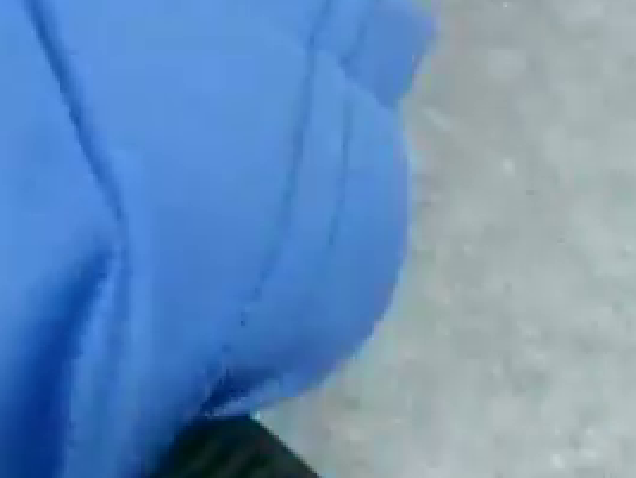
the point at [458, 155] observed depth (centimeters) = 34
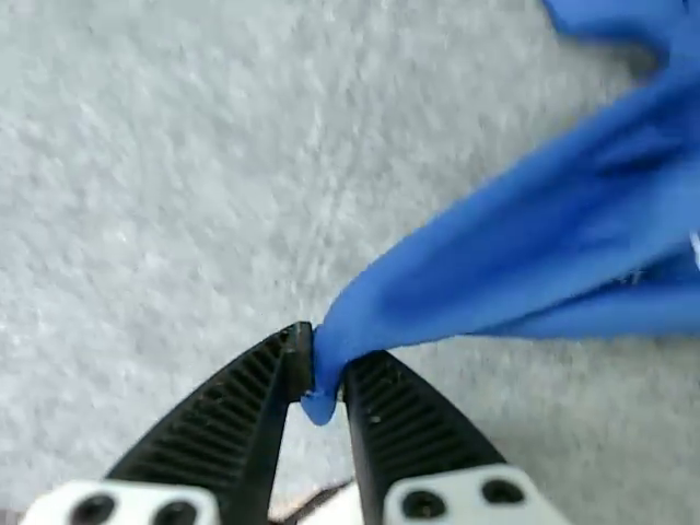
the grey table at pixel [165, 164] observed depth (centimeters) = 22
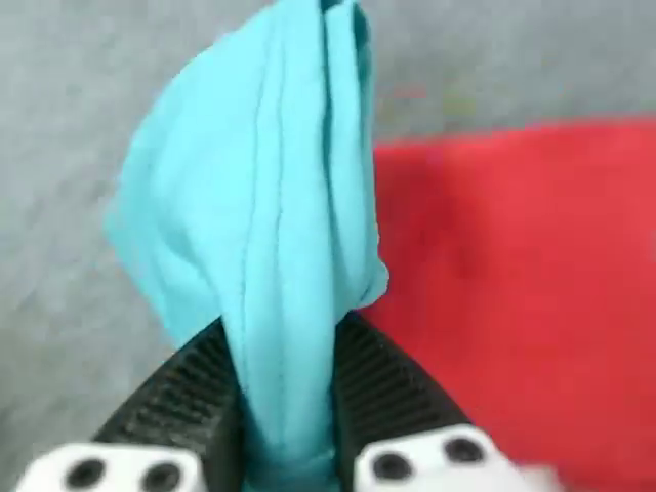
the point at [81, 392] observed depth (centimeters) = 24
